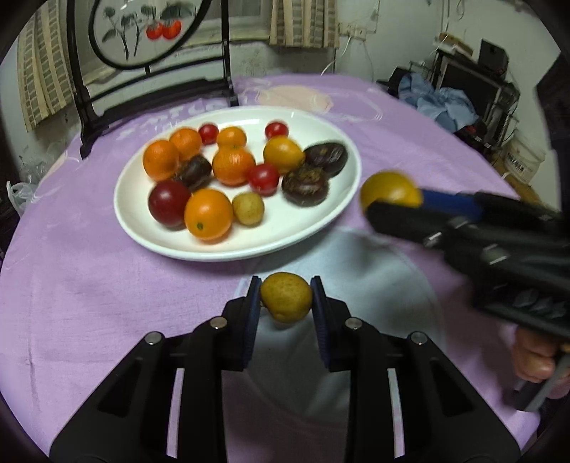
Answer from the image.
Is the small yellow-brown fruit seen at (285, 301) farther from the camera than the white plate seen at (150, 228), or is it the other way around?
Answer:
The white plate
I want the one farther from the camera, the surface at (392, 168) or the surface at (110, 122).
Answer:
The surface at (110, 122)
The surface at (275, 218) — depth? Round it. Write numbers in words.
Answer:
Eighteen centimetres
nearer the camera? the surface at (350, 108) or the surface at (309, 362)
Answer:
The surface at (309, 362)
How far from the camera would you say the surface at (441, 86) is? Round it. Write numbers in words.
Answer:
Ninety-six centimetres
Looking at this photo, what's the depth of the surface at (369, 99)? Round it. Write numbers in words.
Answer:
Forty-two centimetres
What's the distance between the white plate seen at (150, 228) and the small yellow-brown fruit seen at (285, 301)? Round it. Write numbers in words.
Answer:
Fourteen centimetres
